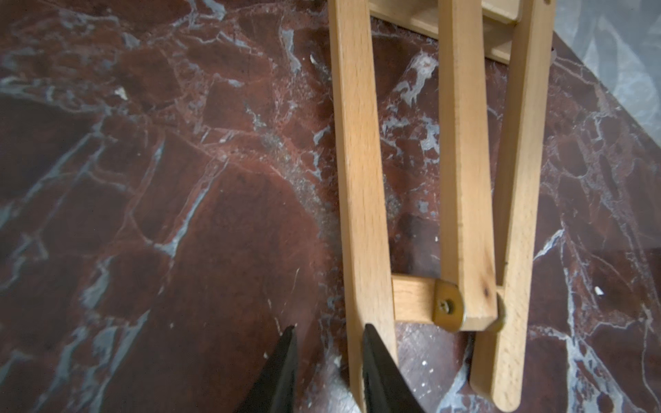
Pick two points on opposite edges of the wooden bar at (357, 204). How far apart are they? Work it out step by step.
Actual size: about 2.1 cm
Edge pixels: (339, 205), (385, 203)
Size in the image = sqrt((385 - 339)^2 + (205 - 203)^2) = 46 px
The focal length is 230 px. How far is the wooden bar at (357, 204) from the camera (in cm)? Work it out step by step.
Depth = focal length * actual size / size in the image = 230 * 2.1 / 46 = 10.5 cm
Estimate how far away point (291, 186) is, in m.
0.124
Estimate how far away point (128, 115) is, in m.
0.110
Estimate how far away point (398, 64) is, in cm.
16.6
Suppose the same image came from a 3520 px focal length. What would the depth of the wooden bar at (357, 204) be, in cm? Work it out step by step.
Depth = focal length * actual size / size in the image = 3520 * 2.1 / 46 = 160.7 cm
